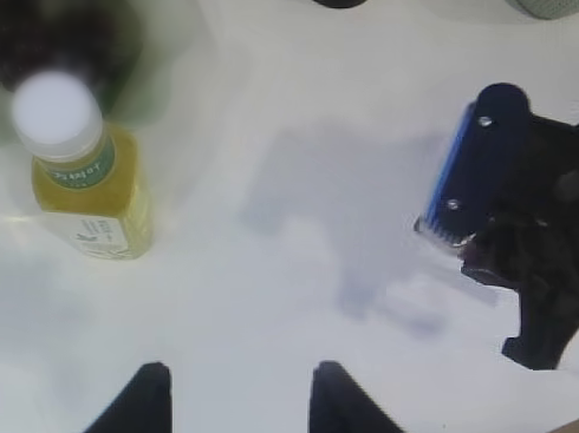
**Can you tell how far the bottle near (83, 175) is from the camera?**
311 mm

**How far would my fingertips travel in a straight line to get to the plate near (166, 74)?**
381 mm

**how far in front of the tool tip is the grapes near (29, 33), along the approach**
377 mm

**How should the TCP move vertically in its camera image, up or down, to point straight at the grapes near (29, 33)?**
up

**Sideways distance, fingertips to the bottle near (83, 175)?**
83 mm to the left

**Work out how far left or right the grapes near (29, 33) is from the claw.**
160 mm to the left

